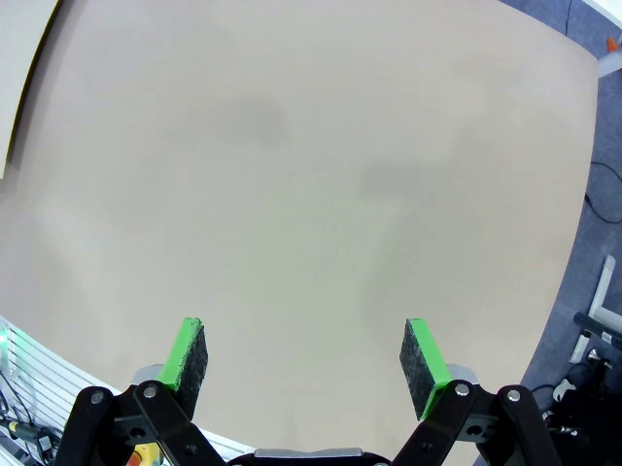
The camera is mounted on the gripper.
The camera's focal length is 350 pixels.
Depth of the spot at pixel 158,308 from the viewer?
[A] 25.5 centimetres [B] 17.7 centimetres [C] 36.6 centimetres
[C]

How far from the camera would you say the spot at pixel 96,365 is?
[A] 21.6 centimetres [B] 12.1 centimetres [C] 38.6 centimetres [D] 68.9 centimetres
[C]

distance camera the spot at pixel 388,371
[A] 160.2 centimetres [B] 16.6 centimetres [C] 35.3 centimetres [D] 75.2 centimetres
[C]

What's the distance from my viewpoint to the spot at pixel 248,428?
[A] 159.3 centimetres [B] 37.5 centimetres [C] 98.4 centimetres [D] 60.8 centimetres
[B]

